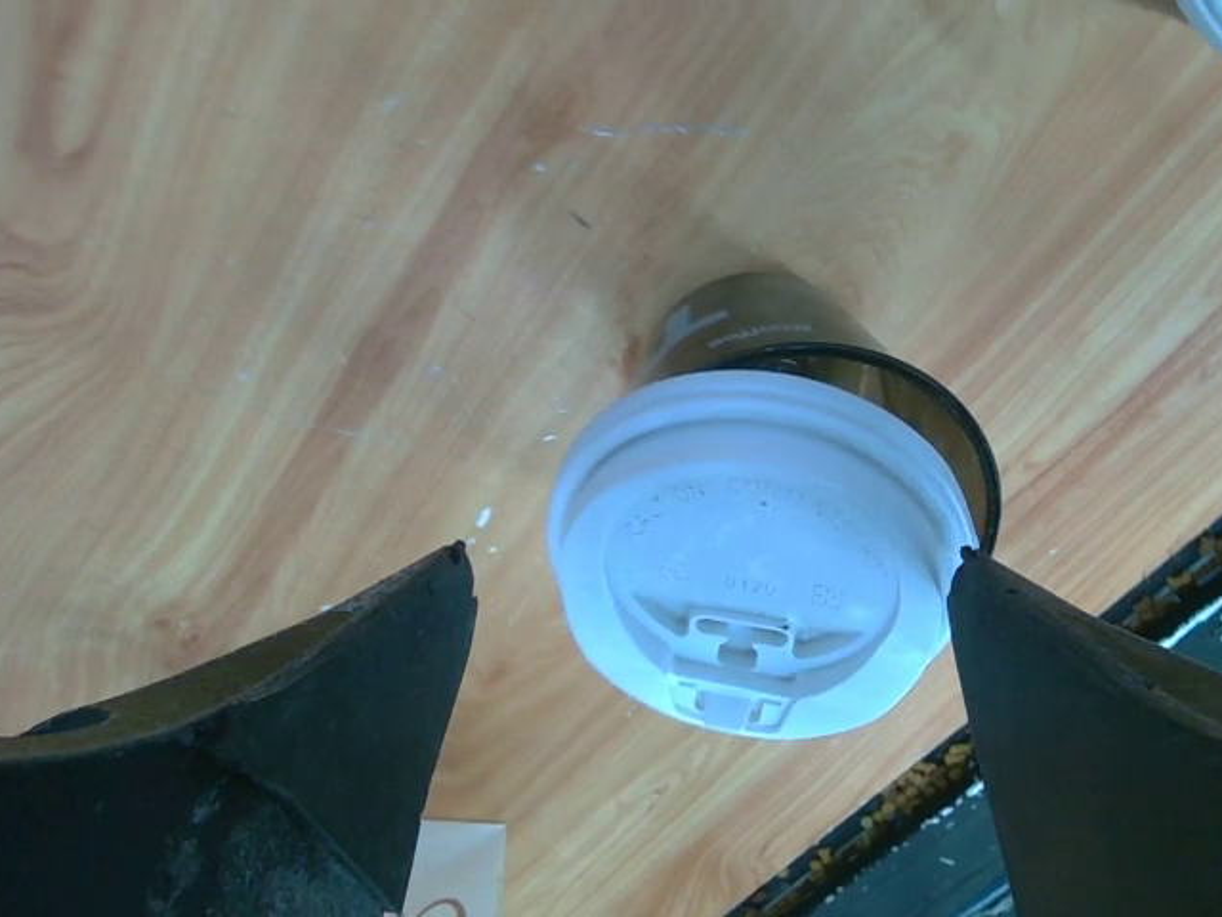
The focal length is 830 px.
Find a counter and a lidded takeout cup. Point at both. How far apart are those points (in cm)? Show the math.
Counter: at (182, 287), depth ≈ 23.2 cm
Lidded takeout cup: at (755, 574), depth ≈ 16.5 cm
Offset in the image plane ≈ 17.5 cm
Depth offset = 23.2 − 16.5 = 6.7 cm
Total distance = √(offset in the image plane² + depth offset²) = √(17.5² + 6.7²) = 18.7 cm
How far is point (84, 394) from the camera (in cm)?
24.6
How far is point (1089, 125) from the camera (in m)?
0.23
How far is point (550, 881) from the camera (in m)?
0.38
